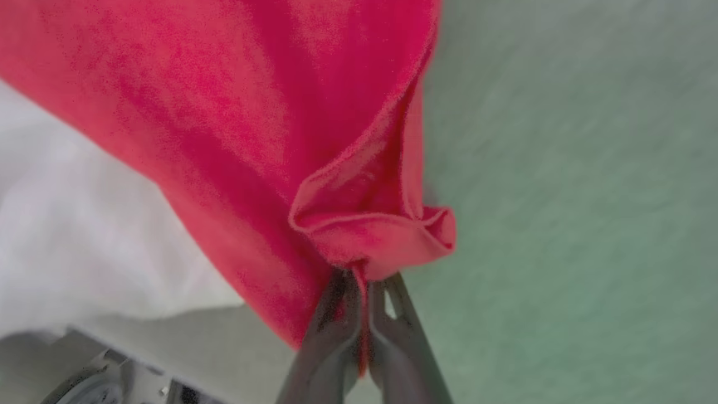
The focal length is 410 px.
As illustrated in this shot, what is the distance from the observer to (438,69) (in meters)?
0.098

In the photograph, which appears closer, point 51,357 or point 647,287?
point 647,287

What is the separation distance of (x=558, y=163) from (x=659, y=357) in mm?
64

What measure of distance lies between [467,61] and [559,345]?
0.275ft

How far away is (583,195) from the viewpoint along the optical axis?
10.0 centimetres

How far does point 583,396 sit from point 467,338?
0.039m

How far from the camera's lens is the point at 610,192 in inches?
3.87

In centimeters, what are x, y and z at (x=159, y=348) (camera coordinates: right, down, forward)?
(-8.1, 5.9, 16.4)

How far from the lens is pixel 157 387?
1.234ft

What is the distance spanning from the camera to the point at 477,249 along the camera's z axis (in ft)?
0.369

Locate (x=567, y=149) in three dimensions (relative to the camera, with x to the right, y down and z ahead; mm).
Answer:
(49, -12, 97)

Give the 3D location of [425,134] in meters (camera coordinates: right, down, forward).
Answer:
(0.017, -0.017, 0.104)

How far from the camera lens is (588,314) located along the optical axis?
0.112 m

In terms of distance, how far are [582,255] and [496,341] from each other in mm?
36

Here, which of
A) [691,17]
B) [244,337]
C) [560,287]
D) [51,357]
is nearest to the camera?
[691,17]

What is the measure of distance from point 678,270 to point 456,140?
6.5 cm

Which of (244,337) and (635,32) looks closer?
(635,32)

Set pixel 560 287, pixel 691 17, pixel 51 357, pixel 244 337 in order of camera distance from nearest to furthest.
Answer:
1. pixel 691 17
2. pixel 560 287
3. pixel 244 337
4. pixel 51 357

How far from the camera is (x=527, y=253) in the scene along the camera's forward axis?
0.110 m

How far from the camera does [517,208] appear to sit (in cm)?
10.6

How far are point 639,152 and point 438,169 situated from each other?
4.6 centimetres

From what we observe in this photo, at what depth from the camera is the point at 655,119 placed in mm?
90
